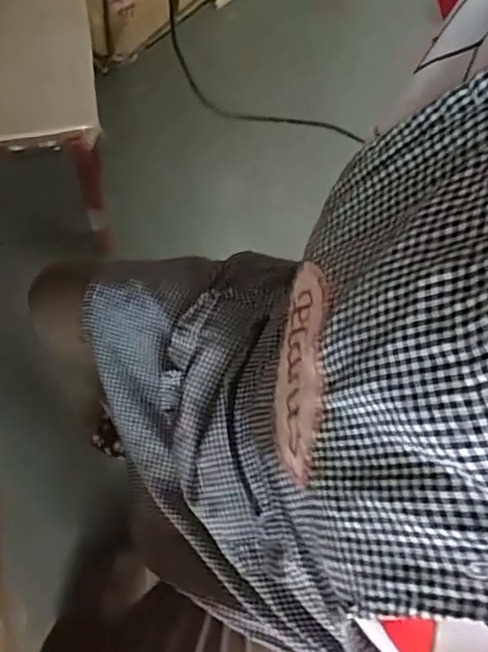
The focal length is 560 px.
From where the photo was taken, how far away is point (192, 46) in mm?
1365

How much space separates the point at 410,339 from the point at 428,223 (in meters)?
0.047

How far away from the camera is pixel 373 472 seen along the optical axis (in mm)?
233

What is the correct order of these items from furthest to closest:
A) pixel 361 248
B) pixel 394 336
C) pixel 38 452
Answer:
pixel 38 452, pixel 361 248, pixel 394 336

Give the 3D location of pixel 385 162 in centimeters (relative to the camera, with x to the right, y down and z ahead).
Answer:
(6.4, -7.7, 27.2)

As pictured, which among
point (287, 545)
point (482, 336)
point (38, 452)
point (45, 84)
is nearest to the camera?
point (482, 336)

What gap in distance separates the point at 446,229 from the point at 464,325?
4.3 centimetres

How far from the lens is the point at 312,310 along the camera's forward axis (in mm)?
299

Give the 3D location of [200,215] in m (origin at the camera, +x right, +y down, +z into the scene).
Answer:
(-0.098, -0.241, 1.202)

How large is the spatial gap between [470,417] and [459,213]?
0.246 ft

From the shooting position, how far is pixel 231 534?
464mm

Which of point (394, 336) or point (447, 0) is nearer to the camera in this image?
point (394, 336)

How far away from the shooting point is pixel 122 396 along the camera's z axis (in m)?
0.565

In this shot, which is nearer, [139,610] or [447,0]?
[447,0]

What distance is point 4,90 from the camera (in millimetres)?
693

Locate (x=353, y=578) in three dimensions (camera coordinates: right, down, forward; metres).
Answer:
(0.042, 0.101, 0.239)

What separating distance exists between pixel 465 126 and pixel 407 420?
11.8 centimetres

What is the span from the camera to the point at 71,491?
1047 millimetres

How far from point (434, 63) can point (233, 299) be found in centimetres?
30.3

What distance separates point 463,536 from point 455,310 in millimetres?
74

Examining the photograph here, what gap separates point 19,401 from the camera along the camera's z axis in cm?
104.0

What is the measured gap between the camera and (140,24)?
43.51 inches

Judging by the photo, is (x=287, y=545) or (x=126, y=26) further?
(x=126, y=26)
